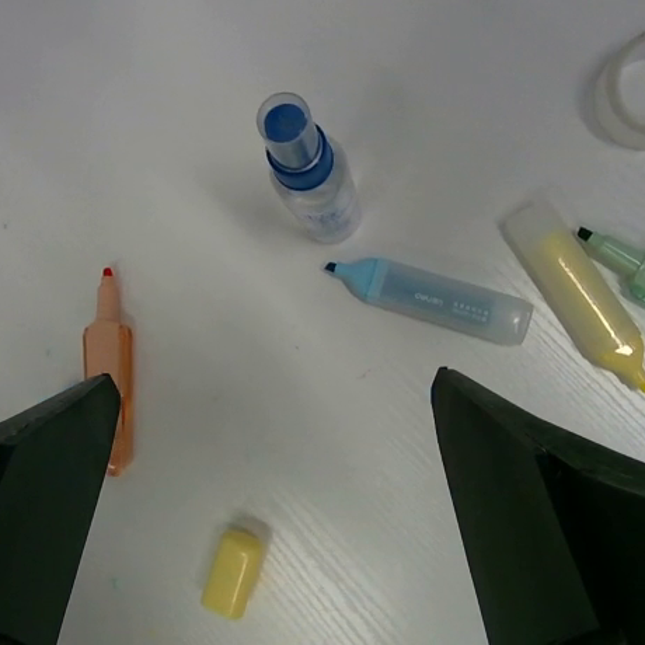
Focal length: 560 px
From the wrist camera, does the small blue-capped bottle show up left or right of the gripper? Right for the small blue-capped bottle.
Would you need to slide right to line up with the yellow cap at (232, 575)? True or false? False.
Along the approach direction, how far is the small blue-capped bottle past the fingertips (mm)? A rough figure will do. About 81 mm.
